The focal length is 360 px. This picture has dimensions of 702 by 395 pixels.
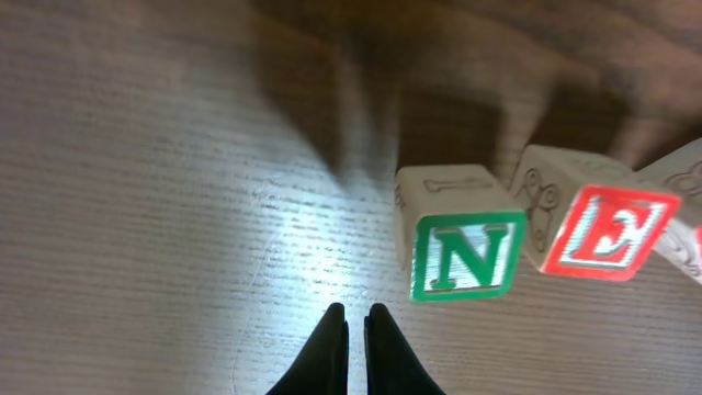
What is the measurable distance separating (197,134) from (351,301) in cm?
8.3

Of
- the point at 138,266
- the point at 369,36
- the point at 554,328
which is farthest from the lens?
the point at 554,328

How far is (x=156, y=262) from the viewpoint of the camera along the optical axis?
0.415ft

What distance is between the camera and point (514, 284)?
0.472ft

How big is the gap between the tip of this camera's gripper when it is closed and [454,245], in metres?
0.04

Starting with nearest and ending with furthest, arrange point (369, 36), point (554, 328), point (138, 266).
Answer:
point (369, 36) < point (138, 266) < point (554, 328)

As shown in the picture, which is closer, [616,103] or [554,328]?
[616,103]

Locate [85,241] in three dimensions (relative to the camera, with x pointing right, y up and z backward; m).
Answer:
(-0.092, -0.015, -0.120)

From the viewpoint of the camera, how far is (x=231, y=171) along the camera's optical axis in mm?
112

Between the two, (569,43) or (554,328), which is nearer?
(569,43)

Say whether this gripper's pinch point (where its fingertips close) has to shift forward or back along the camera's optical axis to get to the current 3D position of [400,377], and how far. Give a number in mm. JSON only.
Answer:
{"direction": "back", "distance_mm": 37}

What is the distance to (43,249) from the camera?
121mm

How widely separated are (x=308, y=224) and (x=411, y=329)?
0.07m

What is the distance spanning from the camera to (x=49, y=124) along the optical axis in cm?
10.1

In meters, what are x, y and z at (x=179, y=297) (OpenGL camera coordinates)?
(-0.066, -0.038, -0.135)

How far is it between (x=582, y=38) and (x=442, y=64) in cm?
4.1

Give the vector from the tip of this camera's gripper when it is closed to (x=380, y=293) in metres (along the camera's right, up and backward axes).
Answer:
(0.011, -0.004, -0.045)

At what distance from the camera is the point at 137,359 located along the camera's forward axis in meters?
0.15

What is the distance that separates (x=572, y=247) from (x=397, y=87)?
0.217 ft

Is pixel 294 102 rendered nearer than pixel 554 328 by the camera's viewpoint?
Yes

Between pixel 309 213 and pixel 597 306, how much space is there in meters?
0.13

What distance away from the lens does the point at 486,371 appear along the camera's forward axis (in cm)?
16.9

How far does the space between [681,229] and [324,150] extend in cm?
10.9

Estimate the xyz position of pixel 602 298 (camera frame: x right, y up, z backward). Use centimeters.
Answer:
(10.7, -4.3, -15.1)

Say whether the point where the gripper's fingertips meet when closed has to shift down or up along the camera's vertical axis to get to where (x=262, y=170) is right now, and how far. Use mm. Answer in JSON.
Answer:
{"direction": "up", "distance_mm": 42}

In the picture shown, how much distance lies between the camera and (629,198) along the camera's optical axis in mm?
91

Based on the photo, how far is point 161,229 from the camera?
120 millimetres
